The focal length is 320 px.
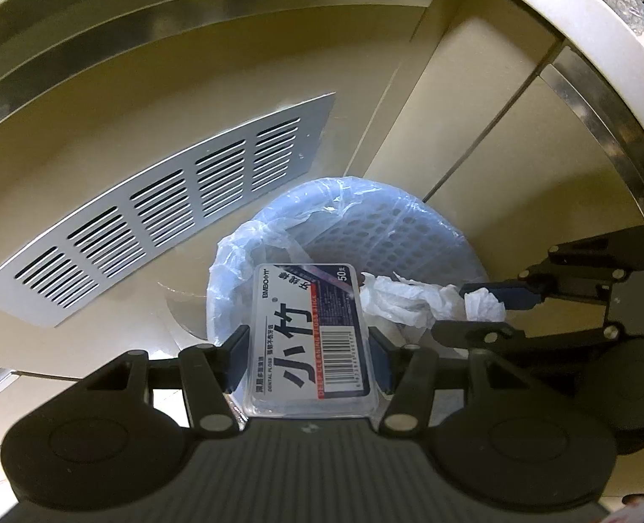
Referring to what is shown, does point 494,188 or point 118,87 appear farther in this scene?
point 494,188

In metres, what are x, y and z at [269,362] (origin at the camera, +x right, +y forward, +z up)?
(-0.022, 0.125, -0.042)

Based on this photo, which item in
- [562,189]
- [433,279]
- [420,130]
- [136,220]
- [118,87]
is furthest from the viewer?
[433,279]

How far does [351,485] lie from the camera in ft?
0.14

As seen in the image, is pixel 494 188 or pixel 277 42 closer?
pixel 277 42

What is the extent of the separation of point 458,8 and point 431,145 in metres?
0.13

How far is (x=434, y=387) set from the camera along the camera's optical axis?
0.250 feet

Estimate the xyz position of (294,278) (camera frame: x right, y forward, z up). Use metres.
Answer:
(-0.014, 0.157, -0.008)

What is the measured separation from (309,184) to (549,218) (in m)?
0.20

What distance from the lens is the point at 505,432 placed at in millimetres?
51

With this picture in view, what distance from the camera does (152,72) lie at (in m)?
0.08

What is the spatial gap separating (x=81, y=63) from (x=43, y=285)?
0.404ft

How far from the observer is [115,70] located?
7.1 centimetres

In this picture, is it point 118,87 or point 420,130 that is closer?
point 118,87

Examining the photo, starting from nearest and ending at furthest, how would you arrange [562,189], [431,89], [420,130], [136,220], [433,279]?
[136,220]
[562,189]
[431,89]
[420,130]
[433,279]

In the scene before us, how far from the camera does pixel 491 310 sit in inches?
6.37

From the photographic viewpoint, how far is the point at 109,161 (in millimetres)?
102

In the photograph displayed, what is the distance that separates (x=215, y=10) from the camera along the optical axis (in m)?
0.08

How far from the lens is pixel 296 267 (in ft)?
0.53

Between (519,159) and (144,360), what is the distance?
0.840ft

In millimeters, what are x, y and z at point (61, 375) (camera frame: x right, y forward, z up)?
(-251, 211, -113)

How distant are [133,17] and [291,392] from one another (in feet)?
0.47

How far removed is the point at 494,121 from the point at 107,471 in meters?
0.27
